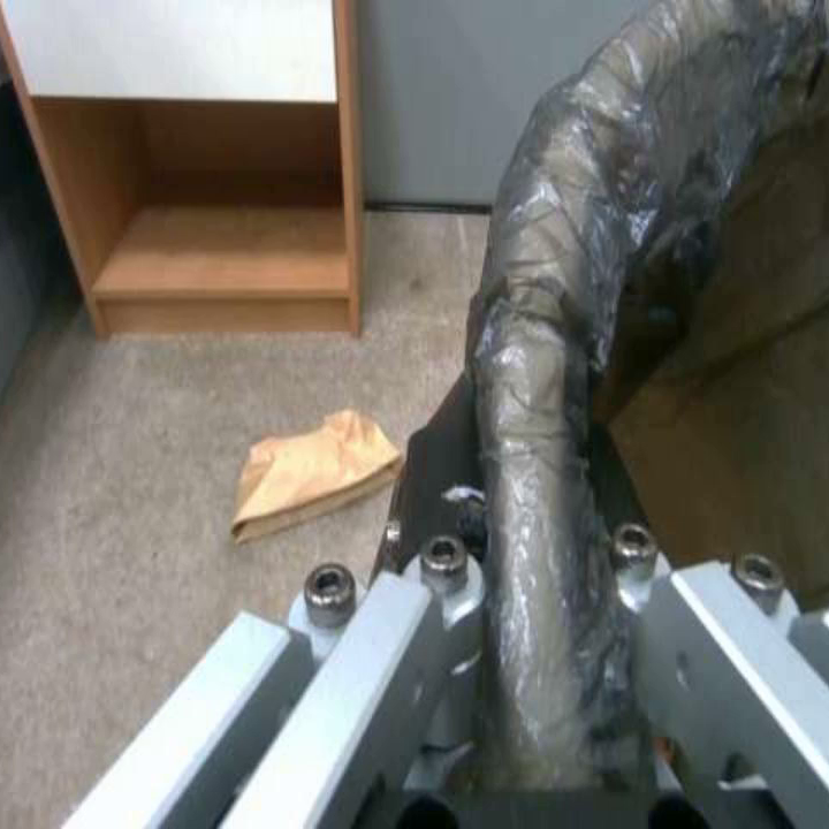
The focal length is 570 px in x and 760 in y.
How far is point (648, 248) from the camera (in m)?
0.147
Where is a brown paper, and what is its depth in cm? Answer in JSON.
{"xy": [302, 476], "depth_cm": 63.4}
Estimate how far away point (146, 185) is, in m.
0.955
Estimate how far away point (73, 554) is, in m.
0.620
